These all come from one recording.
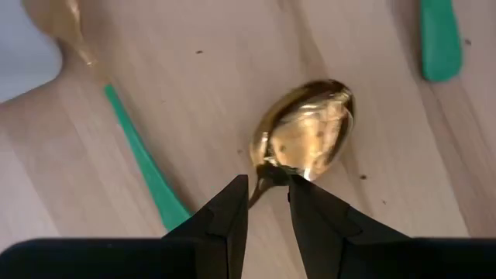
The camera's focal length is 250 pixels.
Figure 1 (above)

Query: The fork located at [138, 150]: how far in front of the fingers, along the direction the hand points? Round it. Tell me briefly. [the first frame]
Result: It's 4 centimeters.
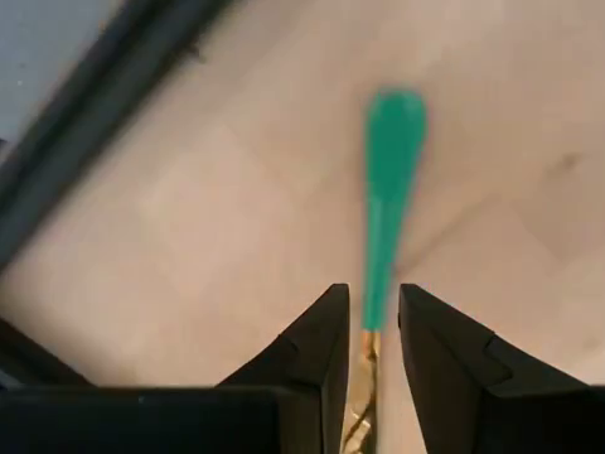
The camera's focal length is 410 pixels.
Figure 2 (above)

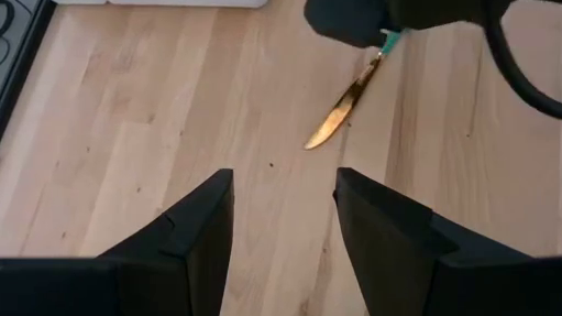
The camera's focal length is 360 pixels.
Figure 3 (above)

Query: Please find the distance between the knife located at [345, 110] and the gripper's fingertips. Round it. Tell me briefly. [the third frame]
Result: Around 29 centimeters, I'd say.
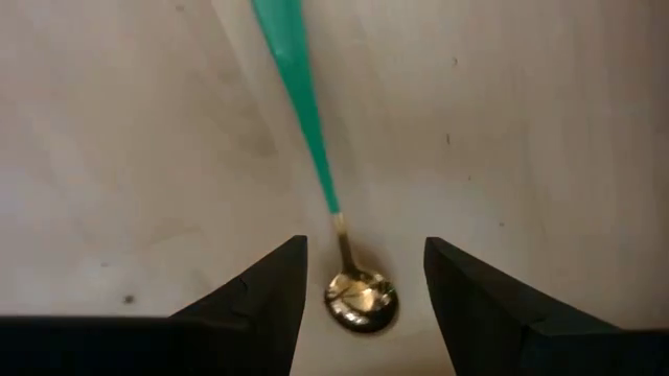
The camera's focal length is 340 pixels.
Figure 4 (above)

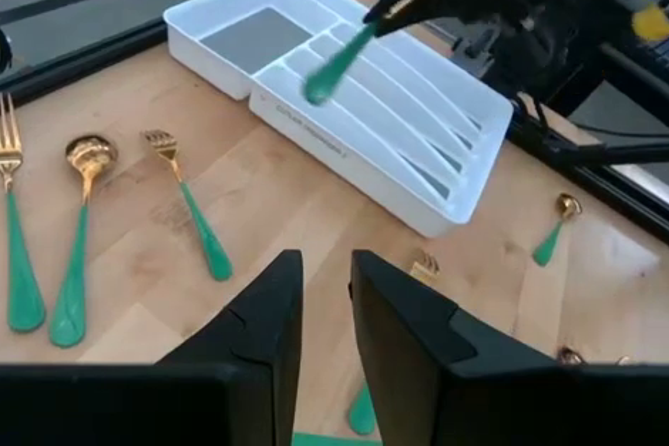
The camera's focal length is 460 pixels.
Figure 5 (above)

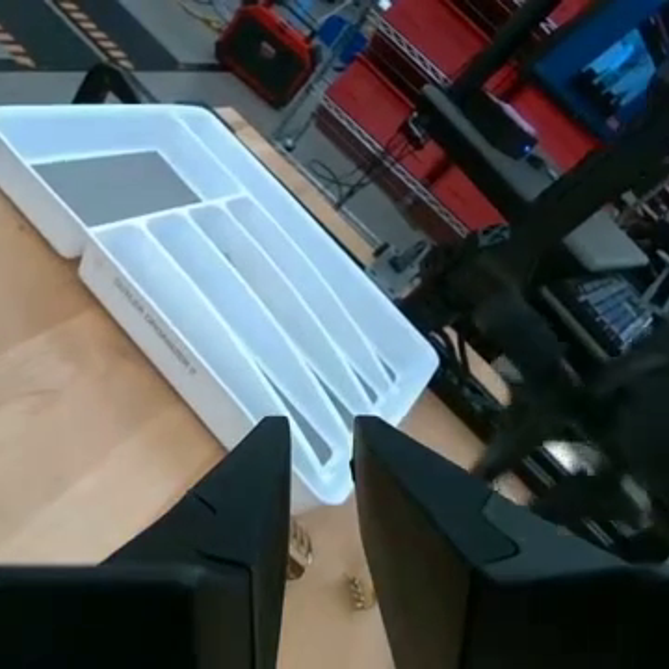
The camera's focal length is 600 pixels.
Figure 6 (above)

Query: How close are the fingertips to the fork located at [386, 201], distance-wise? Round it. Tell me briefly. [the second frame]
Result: About 6 centimeters straight-line.
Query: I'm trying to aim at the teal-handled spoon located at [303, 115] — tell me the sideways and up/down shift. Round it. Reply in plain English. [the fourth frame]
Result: Needs 2 centimeters to the left and 4 centimeters up to point at the teal-handled spoon located at [303, 115].
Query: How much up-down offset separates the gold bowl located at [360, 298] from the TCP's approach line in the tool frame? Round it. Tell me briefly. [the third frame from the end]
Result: Move 5 centimeters down.
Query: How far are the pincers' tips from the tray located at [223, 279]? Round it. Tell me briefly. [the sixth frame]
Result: Looks like 41 centimeters.
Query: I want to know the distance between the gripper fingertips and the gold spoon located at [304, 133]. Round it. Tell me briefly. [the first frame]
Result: approx 3 centimeters
